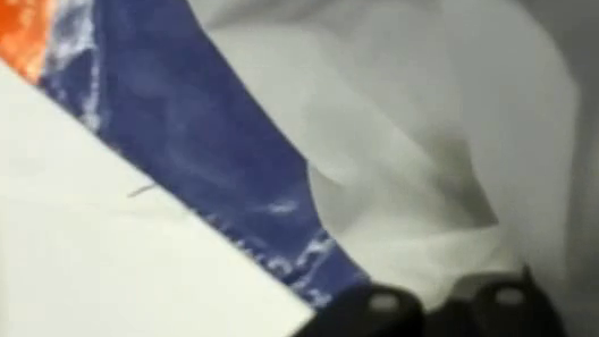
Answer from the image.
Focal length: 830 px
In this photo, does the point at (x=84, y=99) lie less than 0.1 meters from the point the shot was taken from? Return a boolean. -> False
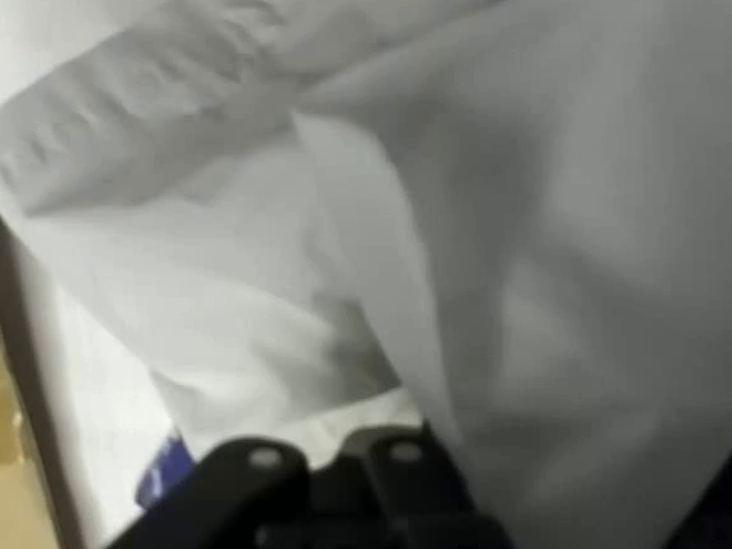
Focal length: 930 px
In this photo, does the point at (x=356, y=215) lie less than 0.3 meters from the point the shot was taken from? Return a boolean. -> True
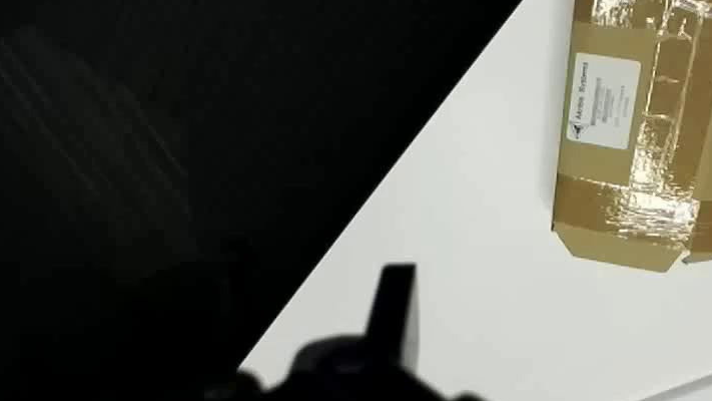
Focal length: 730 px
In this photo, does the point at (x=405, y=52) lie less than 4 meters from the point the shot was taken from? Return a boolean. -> True
